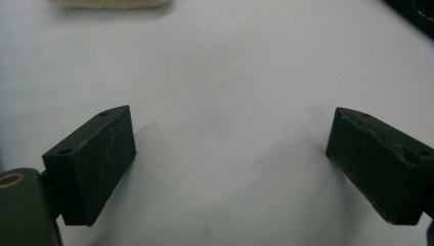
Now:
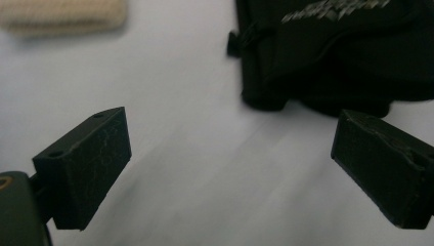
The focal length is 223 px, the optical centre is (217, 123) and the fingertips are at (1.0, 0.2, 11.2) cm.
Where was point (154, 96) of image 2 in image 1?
[189, 85]
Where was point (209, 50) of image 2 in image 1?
[256, 37]
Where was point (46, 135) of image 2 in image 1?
[69, 115]
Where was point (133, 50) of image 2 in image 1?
[176, 31]
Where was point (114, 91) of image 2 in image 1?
[146, 75]
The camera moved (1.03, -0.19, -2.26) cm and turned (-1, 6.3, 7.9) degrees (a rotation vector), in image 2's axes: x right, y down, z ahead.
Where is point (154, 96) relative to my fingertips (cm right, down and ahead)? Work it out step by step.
Match in image 1: (189, 85)
Lens distortion: small
With the camera's turn undone = (189, 85) rotated by (1, -6.3, -7.9) degrees = (158, 86)
Shift in y = 86 - 96 = -10 px
Pixels from centre = 86 - 123 = -37 px
Depth = (focal length · move down - pixels from centre · move ahead) / shift = (223 · (-0.19) - (-37) · (-2.26)) / (-10) = (-42.37 - 83.62) / (-10) = -125.99 / (-10) = 12.6 cm
Right of the camera = (x - centre x) · depth / focal length = (154 - 217) · 12.6 / 223 = -3.6 cm
Down from the camera = (y - centre y) · depth / focal length = (96 - 123) · 12.6 / 223 = -1.5 cm
Offset = (right, down, depth) - fingertips = (-3.6, -1.5, 12.6) - (1.0, 0.2, 11.2) = (-4.6, -1.7, 1.4) cm
Between the fingers? no
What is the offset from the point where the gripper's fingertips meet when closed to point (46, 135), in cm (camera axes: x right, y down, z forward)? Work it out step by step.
Match in image 1: (69, 115)
Lens distortion: small, but the shift is too small to rely on once the turn is undone
Estimated depth ≈ 12.0 cm
Right of the camera = (x - centre x) · depth / focal length = (46 - 217) · 12.0 / 223 = -9.2 cm
Down from the camera = (y - centre y) · depth / focal length = (135 - 123) · 12.0 / 223 = 0.6 cm
Offset = (right, down, depth) - fingertips = (-9.2, 0.6, 12.0) - (1.0, 0.2, 11.2) = (-10.2, 0.4, 0.8) cm
Between the fingers? no
